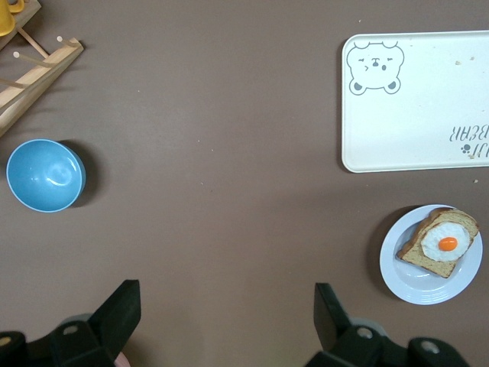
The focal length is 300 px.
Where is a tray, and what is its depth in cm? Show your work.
Pixel: (416, 87)
Edges: (413, 33), (418, 169)
Size in pixels = √((418 − 413)² + (169 − 33)²) = 136 px
Physical size ≈ 26.7 cm
Distance = focal length × physical size / size in pixels = 300 × 26.7 / 136 = 58.9 cm
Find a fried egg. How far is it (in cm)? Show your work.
Pixel: (445, 242)
Edges: (421, 241), (469, 241)
Size in pixels = 469 − 421 = 48 px
Physical size ≈ 9.5 cm
Distance = focal length × physical size / size in pixels = 300 × 9.5 / 48 = 59.4 cm
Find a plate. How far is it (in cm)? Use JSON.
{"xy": [415, 284], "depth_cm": 63.2}
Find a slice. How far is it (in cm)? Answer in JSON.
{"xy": [411, 252], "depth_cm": 59.9}
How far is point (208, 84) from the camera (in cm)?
57.4
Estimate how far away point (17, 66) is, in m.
0.56
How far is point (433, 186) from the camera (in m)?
0.63
